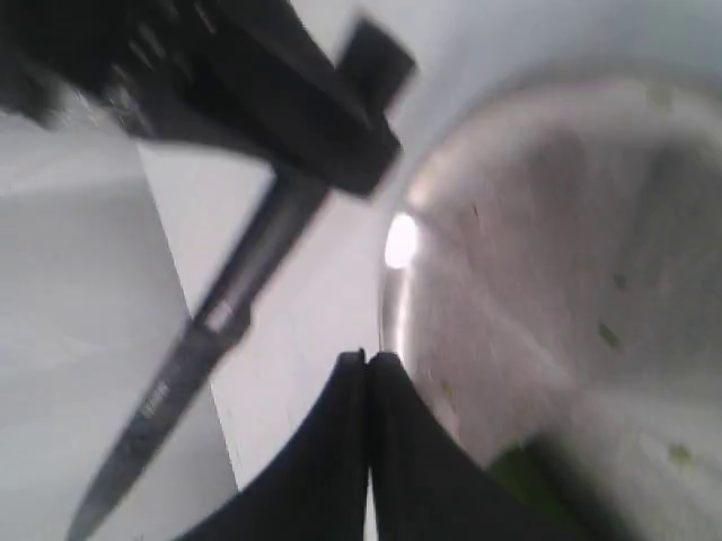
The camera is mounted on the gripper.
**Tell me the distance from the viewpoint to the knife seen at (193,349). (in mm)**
About 203 millimeters.

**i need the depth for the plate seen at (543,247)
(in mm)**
About 254 millimeters.

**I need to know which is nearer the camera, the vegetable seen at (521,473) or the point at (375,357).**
The point at (375,357).

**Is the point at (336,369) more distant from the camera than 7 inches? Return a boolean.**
False

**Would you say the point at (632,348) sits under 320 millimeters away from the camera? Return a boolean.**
True

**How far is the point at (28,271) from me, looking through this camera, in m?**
About 0.624 meters.

